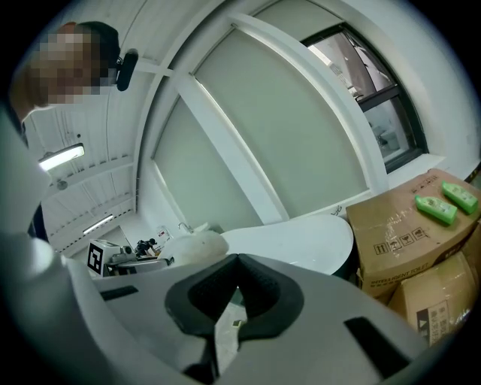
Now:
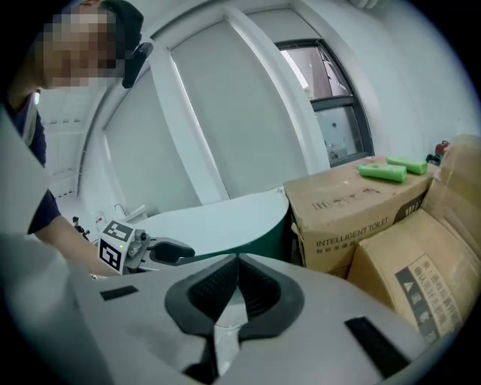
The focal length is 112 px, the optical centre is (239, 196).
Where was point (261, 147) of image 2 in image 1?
[318, 165]
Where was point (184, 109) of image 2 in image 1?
[234, 137]
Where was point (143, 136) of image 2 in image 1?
[195, 163]
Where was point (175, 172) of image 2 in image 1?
[233, 194]
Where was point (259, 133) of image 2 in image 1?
[315, 151]
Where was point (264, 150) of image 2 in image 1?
[321, 167]
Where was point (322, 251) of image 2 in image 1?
[374, 286]
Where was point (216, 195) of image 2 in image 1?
[277, 214]
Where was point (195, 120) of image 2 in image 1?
[246, 145]
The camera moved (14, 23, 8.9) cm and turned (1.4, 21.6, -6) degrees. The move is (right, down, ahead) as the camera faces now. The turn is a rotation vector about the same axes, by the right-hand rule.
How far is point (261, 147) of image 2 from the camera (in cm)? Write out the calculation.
Same point in image 1: (318, 165)
Lens distortion: too large to triangulate
Depth by eye ≈ 89.3 cm
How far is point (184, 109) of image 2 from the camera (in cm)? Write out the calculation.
Same point in image 1: (234, 137)
Lens distortion: too large to triangulate
Depth by eye ≈ 77.4 cm
